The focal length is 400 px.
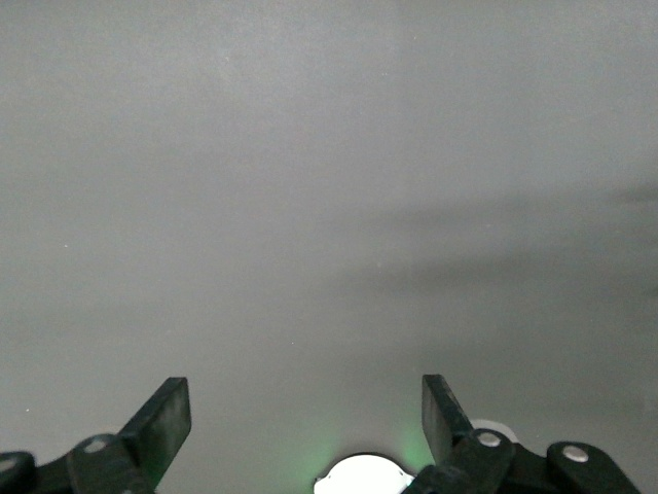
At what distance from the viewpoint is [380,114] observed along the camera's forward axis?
499 mm

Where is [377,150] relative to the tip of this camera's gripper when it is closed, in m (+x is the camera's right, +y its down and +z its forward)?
(0.069, -0.192, 0.349)

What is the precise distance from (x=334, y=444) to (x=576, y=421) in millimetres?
394

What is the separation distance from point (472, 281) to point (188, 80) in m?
0.464

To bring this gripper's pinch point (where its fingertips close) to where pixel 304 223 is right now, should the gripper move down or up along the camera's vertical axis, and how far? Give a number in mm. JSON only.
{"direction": "up", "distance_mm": 100}

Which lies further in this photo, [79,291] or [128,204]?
[79,291]

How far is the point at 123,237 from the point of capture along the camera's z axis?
57.0 cm

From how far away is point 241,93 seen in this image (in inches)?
19.65

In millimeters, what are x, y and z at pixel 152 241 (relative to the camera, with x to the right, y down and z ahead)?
(-258, -14, 570)

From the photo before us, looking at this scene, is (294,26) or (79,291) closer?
(294,26)

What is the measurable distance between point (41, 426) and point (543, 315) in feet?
2.790

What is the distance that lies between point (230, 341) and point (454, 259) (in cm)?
35.8

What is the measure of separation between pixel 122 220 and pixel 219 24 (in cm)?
29.4

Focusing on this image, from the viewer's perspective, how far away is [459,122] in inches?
19.63

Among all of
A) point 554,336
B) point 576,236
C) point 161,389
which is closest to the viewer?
point 161,389

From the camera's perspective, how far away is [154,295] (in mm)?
598

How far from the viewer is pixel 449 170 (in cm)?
51.8

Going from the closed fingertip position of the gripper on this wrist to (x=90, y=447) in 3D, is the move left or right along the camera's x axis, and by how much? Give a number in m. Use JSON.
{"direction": "left", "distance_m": 0.053}

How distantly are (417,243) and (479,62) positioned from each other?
23.6cm

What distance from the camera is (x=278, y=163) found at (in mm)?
525

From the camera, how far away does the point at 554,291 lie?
0.565 meters

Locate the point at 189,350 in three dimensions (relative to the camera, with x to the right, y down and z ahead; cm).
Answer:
(-22.5, 15.6, 62.7)

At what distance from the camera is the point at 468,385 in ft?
2.041

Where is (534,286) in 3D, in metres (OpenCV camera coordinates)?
(0.288, 0.050, 0.565)

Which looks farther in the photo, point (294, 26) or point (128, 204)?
point (128, 204)

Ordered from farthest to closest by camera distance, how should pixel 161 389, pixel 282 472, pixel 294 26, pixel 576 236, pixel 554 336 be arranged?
pixel 282 472, pixel 554 336, pixel 576 236, pixel 294 26, pixel 161 389

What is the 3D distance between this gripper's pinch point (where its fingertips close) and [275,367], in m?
0.487
